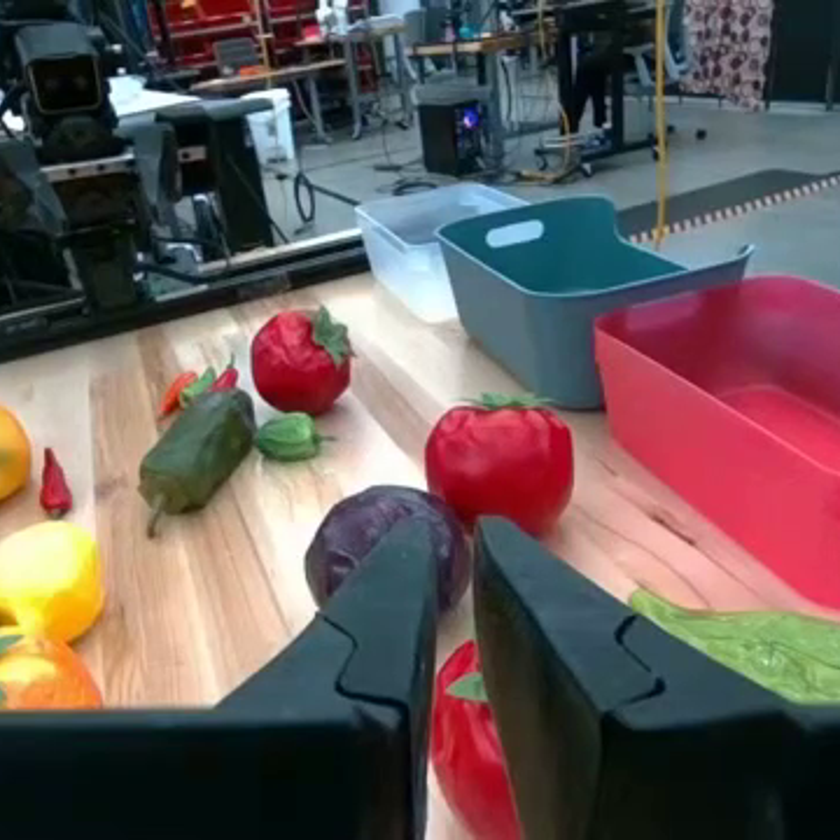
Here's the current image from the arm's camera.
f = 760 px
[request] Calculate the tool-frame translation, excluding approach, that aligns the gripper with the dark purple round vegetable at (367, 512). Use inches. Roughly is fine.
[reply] left: 1 inch and down: 3 inches
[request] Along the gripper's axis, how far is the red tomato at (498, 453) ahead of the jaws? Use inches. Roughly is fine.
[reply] 8 inches
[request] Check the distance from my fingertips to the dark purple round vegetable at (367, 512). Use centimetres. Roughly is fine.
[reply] 19 centimetres
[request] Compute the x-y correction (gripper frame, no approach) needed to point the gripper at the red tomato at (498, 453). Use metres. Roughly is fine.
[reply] right: 0.04 metres, then down: 0.07 metres
